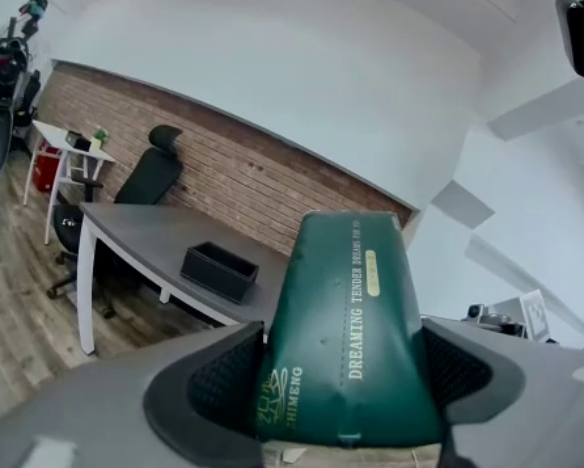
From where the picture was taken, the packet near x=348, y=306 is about 8.9cm away.
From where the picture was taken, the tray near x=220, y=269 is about 57.2cm away.
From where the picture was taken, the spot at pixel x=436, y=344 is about 6.0cm away.
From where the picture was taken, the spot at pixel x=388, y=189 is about 108.1cm away.
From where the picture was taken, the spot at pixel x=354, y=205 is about 124.4cm away.
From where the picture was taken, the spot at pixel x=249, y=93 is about 114.4cm away.
